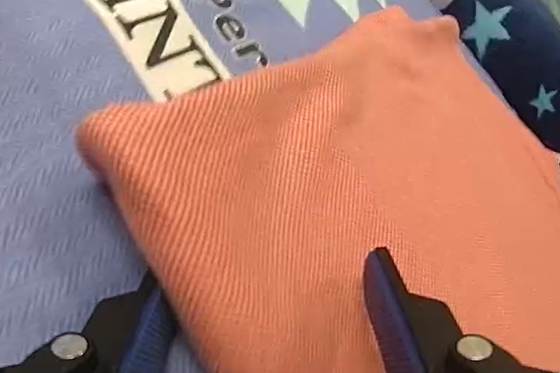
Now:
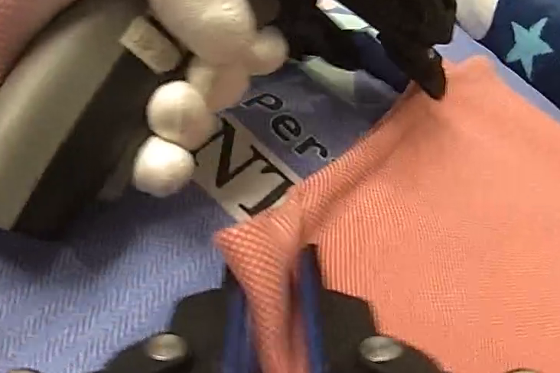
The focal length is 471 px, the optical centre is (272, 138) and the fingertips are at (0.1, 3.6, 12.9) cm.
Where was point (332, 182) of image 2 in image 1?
[266, 91]
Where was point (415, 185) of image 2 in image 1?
[347, 113]
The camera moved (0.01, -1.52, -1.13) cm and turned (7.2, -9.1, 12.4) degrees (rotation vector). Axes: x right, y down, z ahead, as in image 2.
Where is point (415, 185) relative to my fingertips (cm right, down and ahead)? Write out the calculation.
In image 1: (347, 113)
Lens distortion: small
With the camera's turn undone = (347, 113) rotated by (-7.2, 9.1, -12.4) degrees = (425, 148)
Disparity in y = 148 - 185 = -37 px
Pixels from centre = 148 - 138 = 10 px
Depth = (focal length * move down - pixels from centre * move ahead) / disparity = (471 * (-1.52) - 10 * (-1.13)) / (-37) = (-715.92 - (-11.3)) / (-37) = -704.62 / (-37) = 19.0 cm
Right of the camera ~ 6.0 cm
Down from the camera ~ 2.0 cm
Offset = (right, down, depth) - fingertips = (6.0, 2.0, 19.0) - (0.1, 3.6, 12.9) = (5.9, -1.6, 6.1) cm
Would the fingertips close on that exact spot? no
